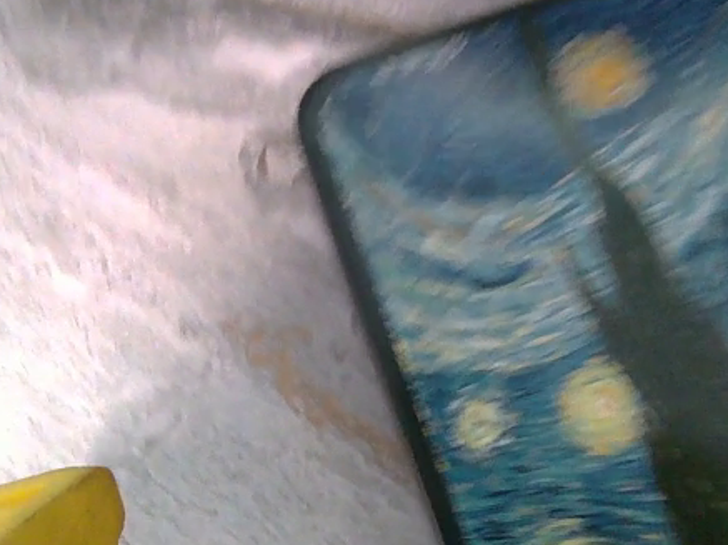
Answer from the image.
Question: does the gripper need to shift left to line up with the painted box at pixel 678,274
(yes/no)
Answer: No

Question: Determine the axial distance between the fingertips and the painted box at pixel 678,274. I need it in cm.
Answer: 3.8

